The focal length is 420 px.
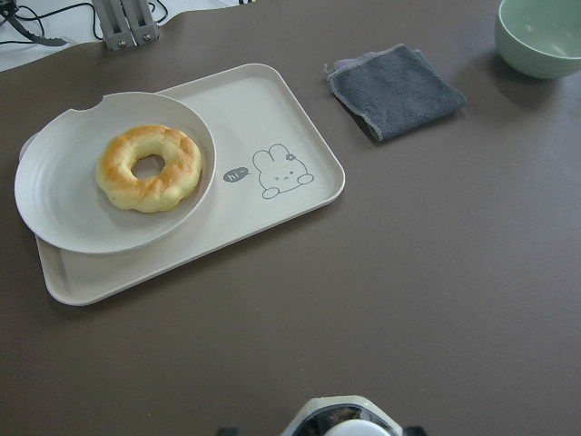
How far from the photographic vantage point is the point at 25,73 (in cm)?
53.0

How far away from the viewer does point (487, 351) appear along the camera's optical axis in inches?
14.50

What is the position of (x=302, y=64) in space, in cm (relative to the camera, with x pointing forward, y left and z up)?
(54.1, -1.5, 19.9)

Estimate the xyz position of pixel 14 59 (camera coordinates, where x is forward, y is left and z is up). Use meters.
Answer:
(0.696, 0.457, 0.267)

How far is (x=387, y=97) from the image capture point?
0.50 m

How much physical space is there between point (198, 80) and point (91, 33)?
35.7 centimetres

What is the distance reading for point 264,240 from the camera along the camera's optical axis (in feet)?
1.37

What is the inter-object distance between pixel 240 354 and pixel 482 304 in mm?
225

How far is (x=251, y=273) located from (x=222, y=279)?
1.06 inches

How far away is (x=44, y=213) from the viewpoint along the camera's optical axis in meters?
0.41

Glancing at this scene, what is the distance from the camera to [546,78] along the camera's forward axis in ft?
1.70

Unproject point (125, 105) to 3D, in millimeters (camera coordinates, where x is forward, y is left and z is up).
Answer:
(477, 187, 130)

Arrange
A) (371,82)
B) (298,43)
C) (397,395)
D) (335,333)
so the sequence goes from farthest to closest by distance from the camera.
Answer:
(298,43), (371,82), (335,333), (397,395)

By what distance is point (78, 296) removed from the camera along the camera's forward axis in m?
0.39

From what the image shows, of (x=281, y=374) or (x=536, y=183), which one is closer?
(x=281, y=374)

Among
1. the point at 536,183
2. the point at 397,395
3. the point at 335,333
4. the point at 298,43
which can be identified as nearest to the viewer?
the point at 397,395

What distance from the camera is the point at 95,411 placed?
34.1 cm

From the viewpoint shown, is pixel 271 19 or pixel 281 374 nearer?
pixel 281 374

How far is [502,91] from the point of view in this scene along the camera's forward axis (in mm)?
522

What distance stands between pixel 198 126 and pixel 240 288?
0.19 metres

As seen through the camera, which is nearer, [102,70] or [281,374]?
[281,374]

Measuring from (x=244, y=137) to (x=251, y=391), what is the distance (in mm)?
270

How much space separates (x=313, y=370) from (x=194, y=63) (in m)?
0.40
